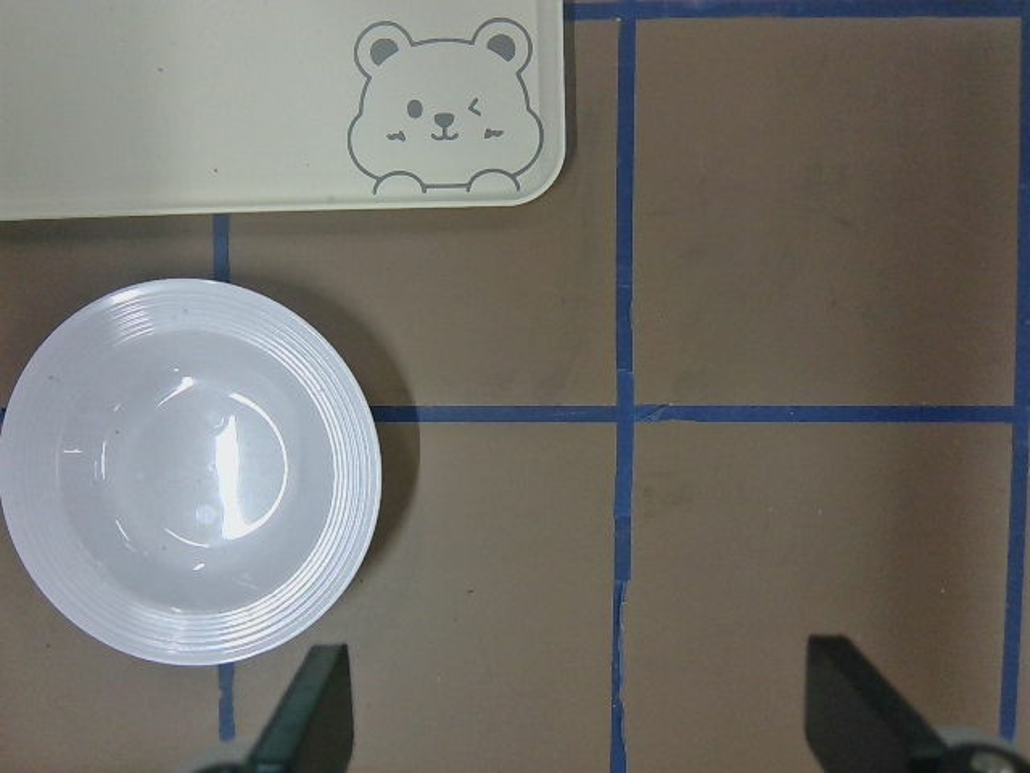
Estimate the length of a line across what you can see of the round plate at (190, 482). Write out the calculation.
Physical span ≈ 22.4 cm
Edge pixels: (190, 281), (190, 664)
Span in pixels = 664 − 281 = 383 px
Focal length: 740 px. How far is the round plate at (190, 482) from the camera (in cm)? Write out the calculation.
Distance from the camera = focal length × physical span ÷ span in pixels = 740 × 22.4 ÷ 383 = 43.3 cm
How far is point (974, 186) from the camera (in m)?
0.438
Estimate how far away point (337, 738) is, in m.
0.136
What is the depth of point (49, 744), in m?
0.468
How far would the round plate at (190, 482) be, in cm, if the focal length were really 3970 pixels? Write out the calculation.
Distance from the camera = focal length × physical span ÷ span in pixels = 3970 × 22.4 ÷ 383 = 232.2 cm
